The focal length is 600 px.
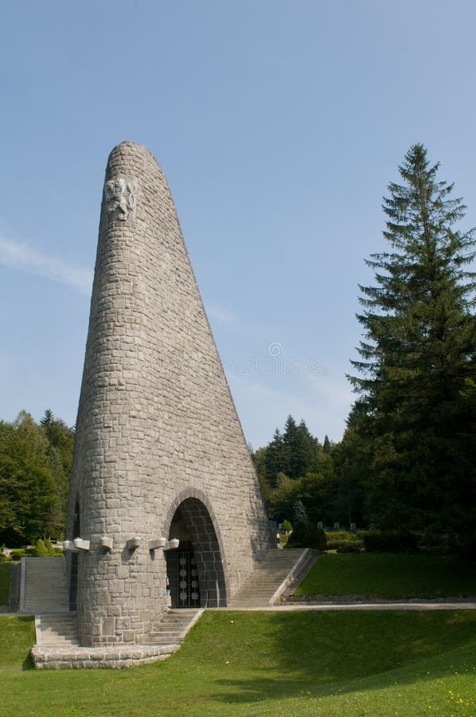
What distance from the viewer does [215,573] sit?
20047 mm

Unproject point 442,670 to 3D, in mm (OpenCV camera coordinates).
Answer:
(3212, 4902, 9438)

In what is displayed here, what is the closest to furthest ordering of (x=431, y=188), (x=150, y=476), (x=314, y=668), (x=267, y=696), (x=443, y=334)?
(x=267, y=696), (x=314, y=668), (x=150, y=476), (x=443, y=334), (x=431, y=188)

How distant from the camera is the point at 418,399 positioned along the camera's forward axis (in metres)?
20.9

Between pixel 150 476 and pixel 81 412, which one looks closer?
pixel 150 476

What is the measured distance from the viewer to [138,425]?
1745 centimetres

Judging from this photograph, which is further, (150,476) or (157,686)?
(150,476)

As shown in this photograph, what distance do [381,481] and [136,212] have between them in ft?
39.5

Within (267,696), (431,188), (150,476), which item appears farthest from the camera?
(431,188)

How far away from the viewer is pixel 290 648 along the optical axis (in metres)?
14.1

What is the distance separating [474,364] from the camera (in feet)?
63.9

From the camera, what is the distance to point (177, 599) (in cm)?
2078

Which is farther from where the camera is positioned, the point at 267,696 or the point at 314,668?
the point at 314,668

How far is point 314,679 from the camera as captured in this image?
12.0 metres

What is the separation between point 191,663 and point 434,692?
302 inches

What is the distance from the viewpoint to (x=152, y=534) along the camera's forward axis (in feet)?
55.0

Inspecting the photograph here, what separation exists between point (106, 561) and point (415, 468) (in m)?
9.35

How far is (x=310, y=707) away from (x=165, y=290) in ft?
48.3

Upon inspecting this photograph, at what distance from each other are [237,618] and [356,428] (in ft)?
40.4

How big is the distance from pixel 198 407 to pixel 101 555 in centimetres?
650

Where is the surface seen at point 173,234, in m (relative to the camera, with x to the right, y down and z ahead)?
(-2.38, -4.60, 22.30)

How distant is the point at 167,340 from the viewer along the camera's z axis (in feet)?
65.0

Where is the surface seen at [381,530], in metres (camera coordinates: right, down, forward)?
(4.96, 5.92, 20.70)
